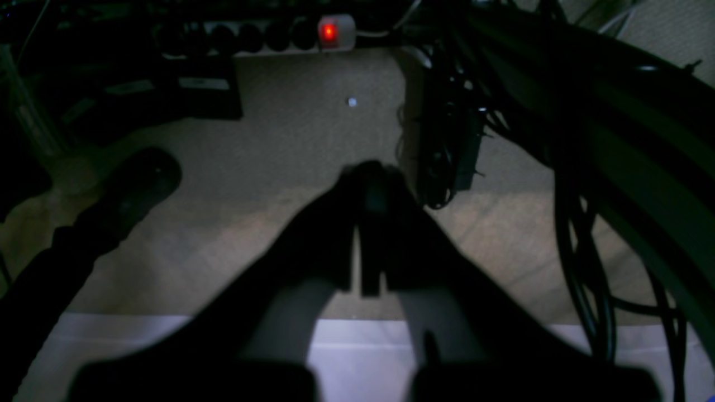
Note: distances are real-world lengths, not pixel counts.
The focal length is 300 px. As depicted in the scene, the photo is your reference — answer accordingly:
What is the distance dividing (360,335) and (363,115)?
0.842 m

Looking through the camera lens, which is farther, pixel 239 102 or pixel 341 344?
pixel 341 344

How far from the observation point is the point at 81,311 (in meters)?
1.106

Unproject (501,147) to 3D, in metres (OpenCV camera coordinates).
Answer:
(0.324, -0.135, 0.710)

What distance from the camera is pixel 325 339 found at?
1.117 metres

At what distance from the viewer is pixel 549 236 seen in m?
0.874

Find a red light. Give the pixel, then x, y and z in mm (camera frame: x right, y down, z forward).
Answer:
(330, 32), at (-49, -255, 449)

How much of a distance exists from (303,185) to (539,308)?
939mm

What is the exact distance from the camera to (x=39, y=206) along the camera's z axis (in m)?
0.822

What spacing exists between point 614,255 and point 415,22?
0.970 metres

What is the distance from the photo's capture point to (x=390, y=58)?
583 mm

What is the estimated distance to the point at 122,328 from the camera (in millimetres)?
1088

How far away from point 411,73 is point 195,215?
66.3cm

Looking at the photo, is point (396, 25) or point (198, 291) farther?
point (198, 291)

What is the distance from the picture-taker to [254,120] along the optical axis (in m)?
0.662

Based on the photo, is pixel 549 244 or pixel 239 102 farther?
pixel 549 244

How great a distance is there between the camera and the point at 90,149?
2.338ft

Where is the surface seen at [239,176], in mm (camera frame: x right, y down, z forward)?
(-305, -69, 749)
